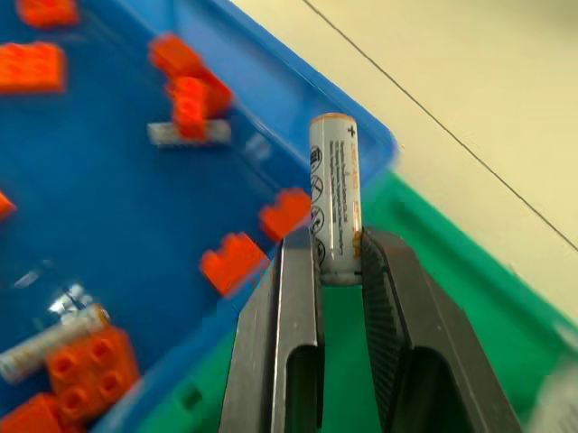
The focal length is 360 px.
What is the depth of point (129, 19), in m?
0.249
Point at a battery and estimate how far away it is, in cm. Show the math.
Pixel: (336, 198)
Endpoints: (313, 199), (361, 198)
Span in pixels = sqrt((361 - 313)**2 + (199 - 198)**2) = 48 px
Actual span ~ 1.3 cm
Distance from the camera = focal length * actual span / span in pixels = 360 * 1.3 / 48 = 9.8 cm
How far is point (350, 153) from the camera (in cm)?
10.4
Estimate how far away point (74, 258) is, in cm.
19.0
